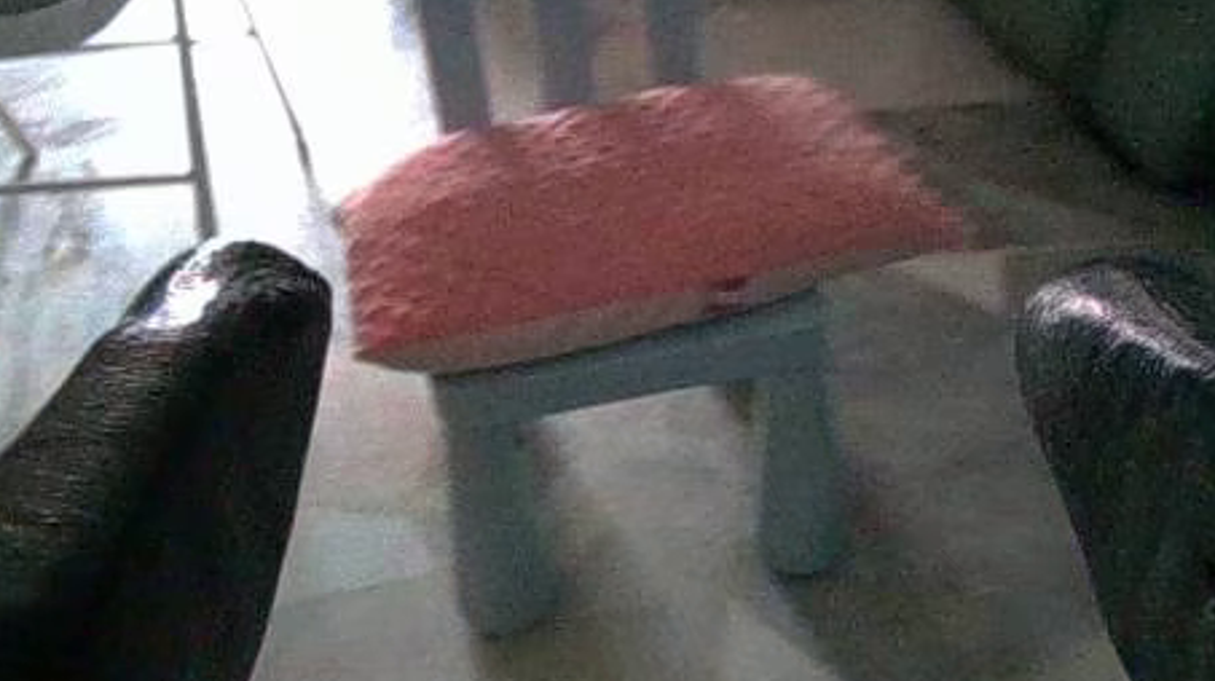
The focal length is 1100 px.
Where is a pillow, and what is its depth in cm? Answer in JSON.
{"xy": [572, 229], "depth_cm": 74.4}
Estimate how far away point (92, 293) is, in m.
1.284
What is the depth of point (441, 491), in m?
1.019
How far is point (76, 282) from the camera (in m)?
1.300
